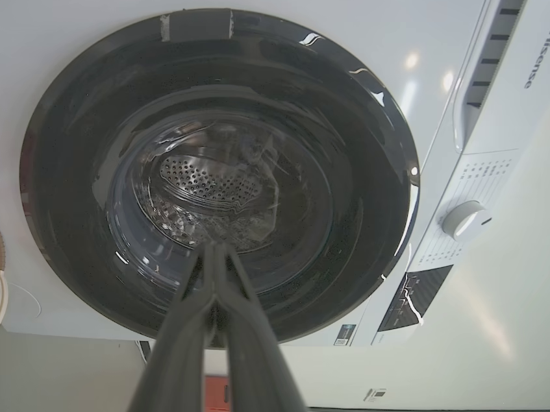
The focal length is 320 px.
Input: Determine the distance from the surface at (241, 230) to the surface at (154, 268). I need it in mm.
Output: about 153 millimetres
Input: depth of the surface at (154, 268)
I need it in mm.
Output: about 488 millimetres
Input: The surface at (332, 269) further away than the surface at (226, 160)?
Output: yes
